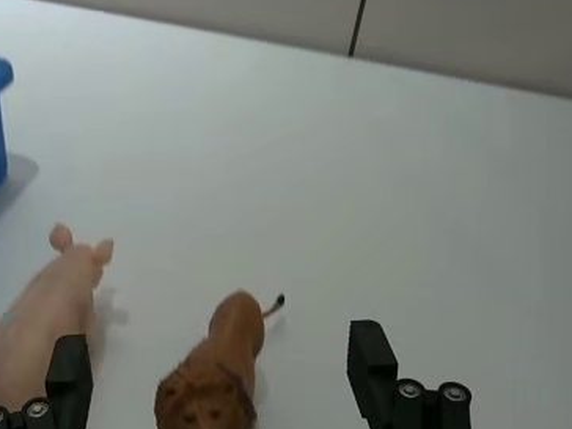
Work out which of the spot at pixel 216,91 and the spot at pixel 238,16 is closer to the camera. The spot at pixel 216,91
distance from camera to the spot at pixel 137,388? 26.7 cm
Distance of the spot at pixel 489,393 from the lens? 29.8 cm
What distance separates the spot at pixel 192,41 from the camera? 52.9 cm
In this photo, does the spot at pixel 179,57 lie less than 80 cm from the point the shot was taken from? Yes
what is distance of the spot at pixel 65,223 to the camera 33.5 cm
